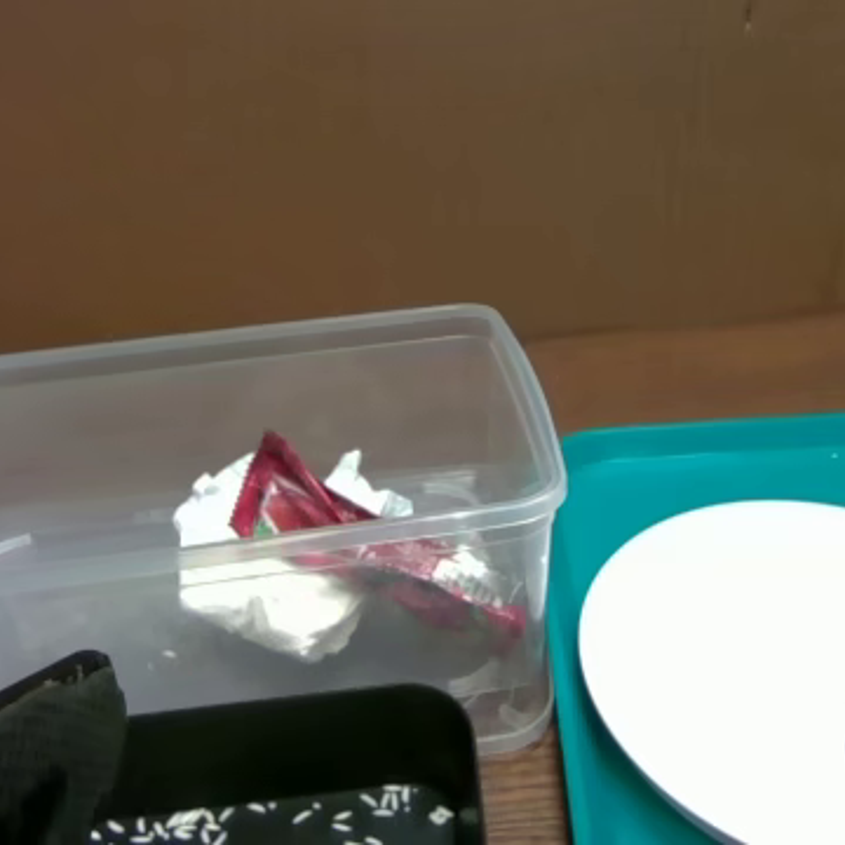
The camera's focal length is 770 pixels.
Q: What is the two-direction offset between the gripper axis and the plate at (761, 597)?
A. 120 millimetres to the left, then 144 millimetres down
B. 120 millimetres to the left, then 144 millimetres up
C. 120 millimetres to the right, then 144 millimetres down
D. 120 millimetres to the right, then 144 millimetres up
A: C
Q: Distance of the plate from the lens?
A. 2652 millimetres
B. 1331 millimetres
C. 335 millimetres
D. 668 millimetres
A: C
